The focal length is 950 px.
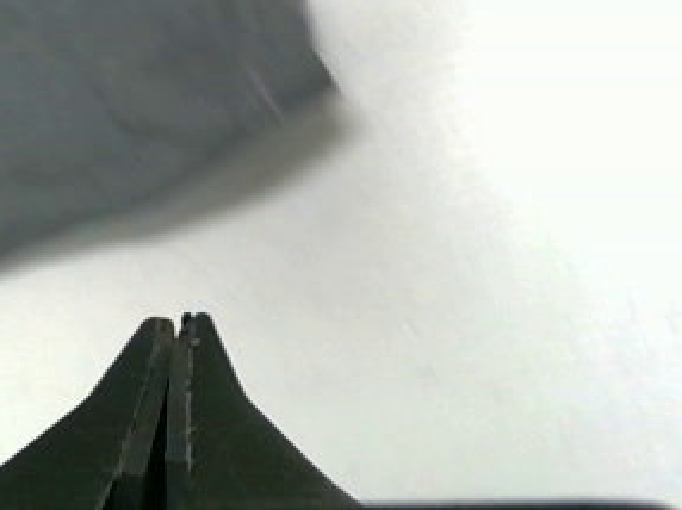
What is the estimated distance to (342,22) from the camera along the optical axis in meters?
0.308

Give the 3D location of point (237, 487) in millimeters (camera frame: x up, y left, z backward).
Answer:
(-20, 9, -81)

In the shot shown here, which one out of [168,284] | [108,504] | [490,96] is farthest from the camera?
[168,284]

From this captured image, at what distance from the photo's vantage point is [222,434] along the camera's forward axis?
94 millimetres

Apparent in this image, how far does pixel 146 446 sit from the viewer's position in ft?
0.298

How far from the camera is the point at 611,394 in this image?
0.274m

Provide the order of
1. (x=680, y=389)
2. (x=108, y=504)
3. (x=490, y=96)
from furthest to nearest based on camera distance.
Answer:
(x=490, y=96) → (x=680, y=389) → (x=108, y=504)

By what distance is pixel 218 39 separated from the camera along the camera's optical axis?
0.976 feet

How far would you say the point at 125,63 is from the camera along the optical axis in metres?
0.308

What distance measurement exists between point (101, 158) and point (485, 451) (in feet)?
0.502

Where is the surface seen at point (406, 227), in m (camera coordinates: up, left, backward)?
(0.009, -0.019, -0.295)

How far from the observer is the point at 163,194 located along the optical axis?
302mm

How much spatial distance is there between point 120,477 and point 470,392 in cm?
21.1

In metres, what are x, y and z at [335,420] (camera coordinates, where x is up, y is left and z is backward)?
(-0.051, 0.003, -0.295)

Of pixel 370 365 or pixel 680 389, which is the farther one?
pixel 370 365

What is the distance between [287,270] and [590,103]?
104mm

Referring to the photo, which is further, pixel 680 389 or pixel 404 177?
pixel 404 177

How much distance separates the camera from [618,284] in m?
0.277

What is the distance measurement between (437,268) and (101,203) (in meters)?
0.112

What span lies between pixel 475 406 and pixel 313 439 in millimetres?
51

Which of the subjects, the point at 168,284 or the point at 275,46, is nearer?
the point at 275,46

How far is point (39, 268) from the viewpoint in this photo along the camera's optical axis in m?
0.332
